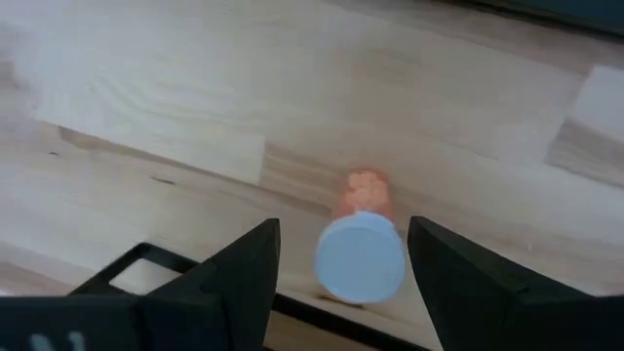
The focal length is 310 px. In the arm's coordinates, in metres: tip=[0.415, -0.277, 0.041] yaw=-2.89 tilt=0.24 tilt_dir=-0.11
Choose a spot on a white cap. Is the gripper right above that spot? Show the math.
White cap: at (360, 255)
Spot straight below the gripper: (340, 229)
Offset right in the picture ≈ 0.007 m
Offset up in the picture ≈ -0.003 m
Picture right, in the arm's axes = (cos(yaw), sin(yaw)) = (cos(-2.89), sin(-2.89)) = (-0.969, -0.249)
Picture up, in the arm's axes = (-sin(yaw), cos(yaw)) = (0.249, -0.969)
Move = offset right × picture right + offset up × picture up = 0.007 × (-0.969, -0.249) + (-0.003) × (0.249, -0.969) = (-0.008, 0.001) m
Goal = tip + move = (0.415, -0.277) + (-0.008, 0.001) = (0.407, -0.276) m
Length of the move = √((-0.008)² + 0.001²) = 0.008 m
Lined up (within 0.02 m)? 0.008 < 0.02, so yes
